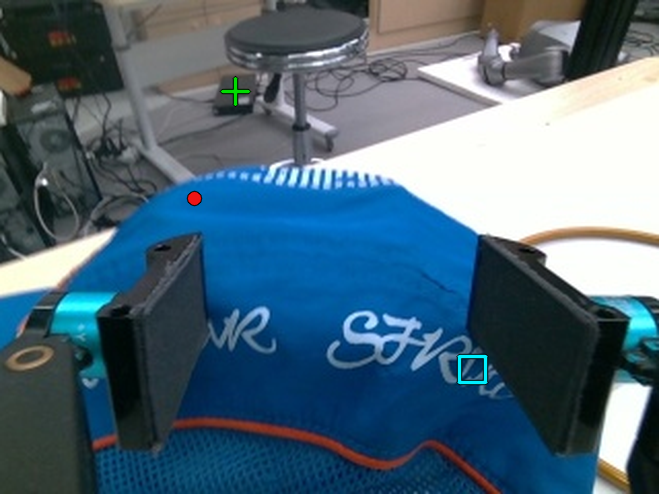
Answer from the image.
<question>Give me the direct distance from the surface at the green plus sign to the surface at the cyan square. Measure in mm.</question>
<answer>about 2251 mm</answer>
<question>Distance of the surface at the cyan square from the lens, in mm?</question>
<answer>about 97 mm</answer>
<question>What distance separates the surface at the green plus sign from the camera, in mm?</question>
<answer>about 2149 mm</answer>
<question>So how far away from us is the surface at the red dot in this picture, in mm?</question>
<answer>about 137 mm</answer>
